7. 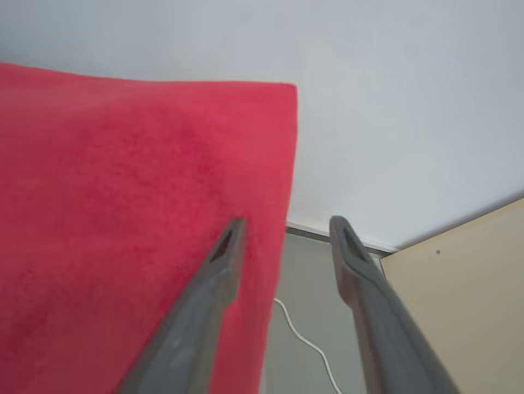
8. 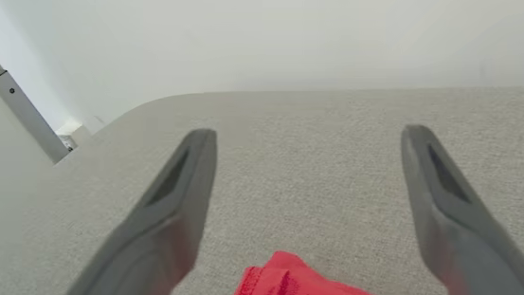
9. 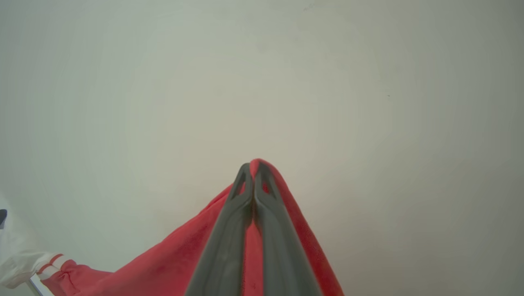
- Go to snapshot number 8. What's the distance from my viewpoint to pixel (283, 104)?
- 459 millimeters.
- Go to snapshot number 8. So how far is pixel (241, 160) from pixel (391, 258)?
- 185 millimeters.
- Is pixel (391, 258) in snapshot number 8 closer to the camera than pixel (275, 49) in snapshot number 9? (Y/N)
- Y.
